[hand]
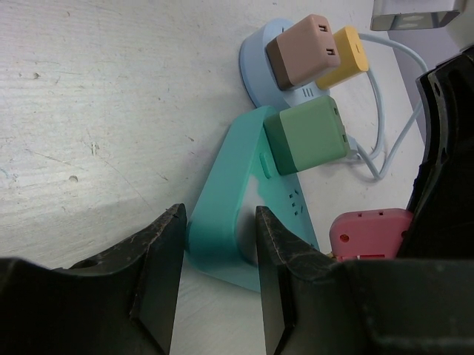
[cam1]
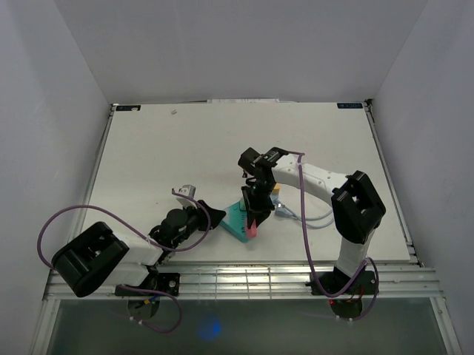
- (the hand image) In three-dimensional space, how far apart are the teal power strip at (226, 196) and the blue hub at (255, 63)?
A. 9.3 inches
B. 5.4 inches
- B.
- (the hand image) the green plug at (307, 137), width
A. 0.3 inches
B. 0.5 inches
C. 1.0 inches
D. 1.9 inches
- D.
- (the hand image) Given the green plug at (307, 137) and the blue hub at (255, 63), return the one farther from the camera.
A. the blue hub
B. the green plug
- A.
